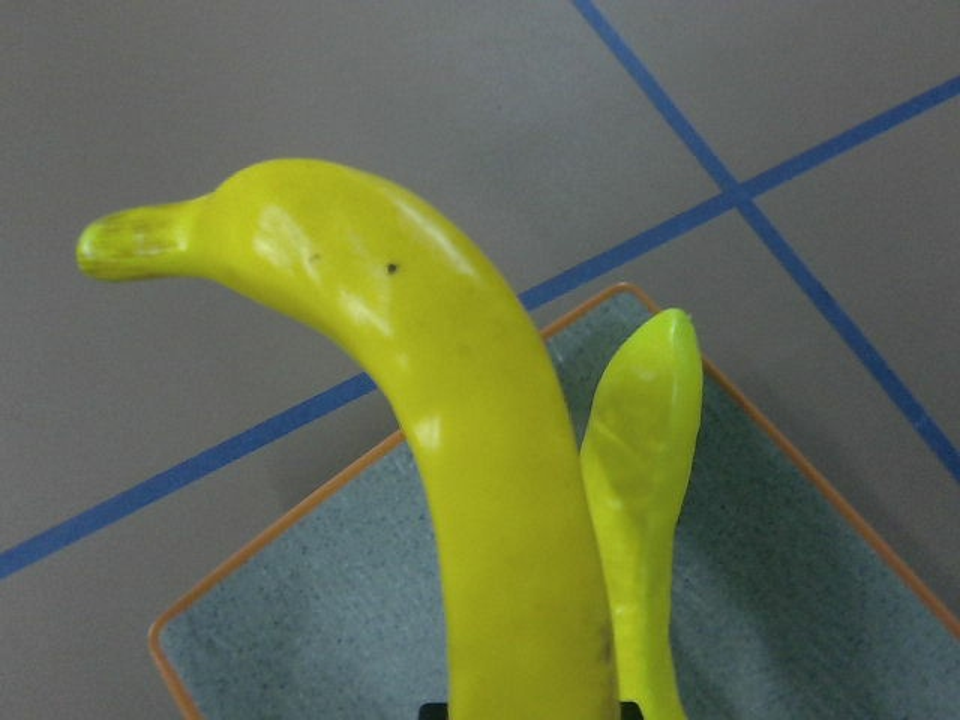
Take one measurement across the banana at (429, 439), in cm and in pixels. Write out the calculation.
Physical size ≈ 12.8 cm
Edge pixels: (221, 186), (612, 662)
Size in pixels = √((612 − 221)² + (662 − 186)²) = 616 px
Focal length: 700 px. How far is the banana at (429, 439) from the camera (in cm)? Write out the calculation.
Depth = focal length × physical size / size in pixels = 700 × 12.8 / 616 = 14.5 cm
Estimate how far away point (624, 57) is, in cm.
38.0
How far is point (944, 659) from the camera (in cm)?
22.5
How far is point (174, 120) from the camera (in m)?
0.357
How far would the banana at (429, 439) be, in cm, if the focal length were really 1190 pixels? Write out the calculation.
Depth = focal length × physical size / size in pixels = 1190 × 12.8 / 616 = 24.7 cm
